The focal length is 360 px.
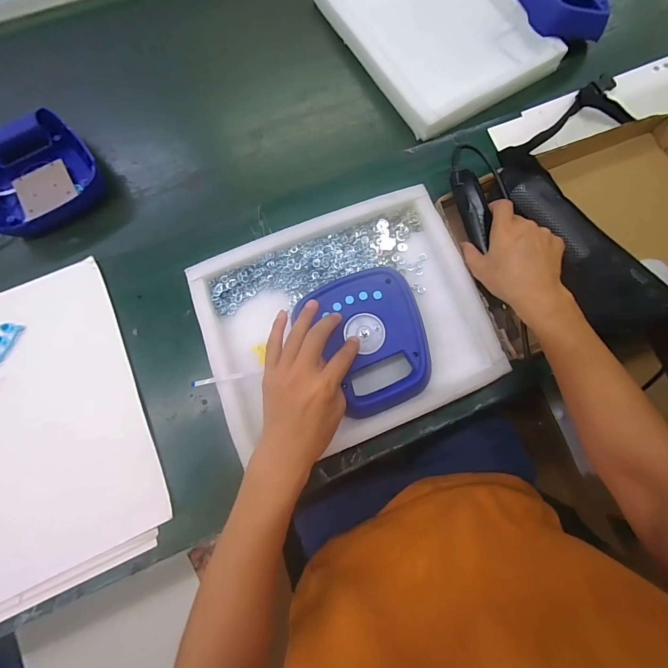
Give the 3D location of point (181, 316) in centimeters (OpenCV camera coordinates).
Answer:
(-21.3, -2.8, 52.7)

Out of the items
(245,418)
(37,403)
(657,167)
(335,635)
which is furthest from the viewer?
(37,403)

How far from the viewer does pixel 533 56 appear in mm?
539

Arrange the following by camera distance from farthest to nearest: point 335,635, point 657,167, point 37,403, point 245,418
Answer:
1. point 37,403
2. point 657,167
3. point 245,418
4. point 335,635

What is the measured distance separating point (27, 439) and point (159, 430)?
497 mm

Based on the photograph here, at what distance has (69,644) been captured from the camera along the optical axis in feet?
2.773

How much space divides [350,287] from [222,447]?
0.880ft

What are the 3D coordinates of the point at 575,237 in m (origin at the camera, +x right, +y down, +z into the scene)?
(0.333, -0.134, 0.459)

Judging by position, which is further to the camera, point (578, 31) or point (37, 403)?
point (37, 403)

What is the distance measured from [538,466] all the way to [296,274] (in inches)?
31.49

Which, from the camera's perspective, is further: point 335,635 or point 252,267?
point 252,267

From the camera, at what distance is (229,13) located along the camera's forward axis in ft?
1.975

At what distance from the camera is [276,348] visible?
16.42 inches

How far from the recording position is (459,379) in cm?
45.9

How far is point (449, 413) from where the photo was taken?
0.473m

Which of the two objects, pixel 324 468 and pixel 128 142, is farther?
pixel 128 142

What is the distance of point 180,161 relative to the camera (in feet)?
1.867

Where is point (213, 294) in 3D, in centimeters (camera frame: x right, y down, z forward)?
(-15.9, -5.6, 49.3)

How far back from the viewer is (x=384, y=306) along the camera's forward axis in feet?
1.490

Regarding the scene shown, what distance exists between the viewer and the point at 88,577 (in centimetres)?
47.1

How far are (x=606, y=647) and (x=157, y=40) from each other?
3.117ft

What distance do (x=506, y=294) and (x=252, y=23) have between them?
2.076ft

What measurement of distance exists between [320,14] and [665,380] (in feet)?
3.627
